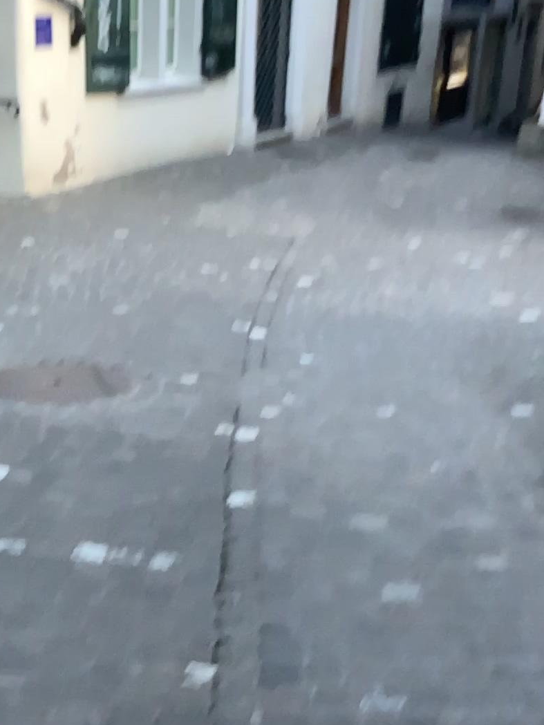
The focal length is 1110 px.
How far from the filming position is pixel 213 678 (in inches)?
99.0

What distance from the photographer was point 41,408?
4.49m

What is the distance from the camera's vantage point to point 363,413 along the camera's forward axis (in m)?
4.73

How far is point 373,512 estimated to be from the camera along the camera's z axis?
3617 millimetres

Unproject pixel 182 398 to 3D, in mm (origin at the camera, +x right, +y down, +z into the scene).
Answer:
(-393, 158, 4829)

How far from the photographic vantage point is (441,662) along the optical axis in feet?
8.60

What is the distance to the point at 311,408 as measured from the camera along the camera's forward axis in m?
4.79

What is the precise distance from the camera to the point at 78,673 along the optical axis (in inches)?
98.0

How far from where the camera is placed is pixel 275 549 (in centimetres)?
330

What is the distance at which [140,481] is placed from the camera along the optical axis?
3805mm
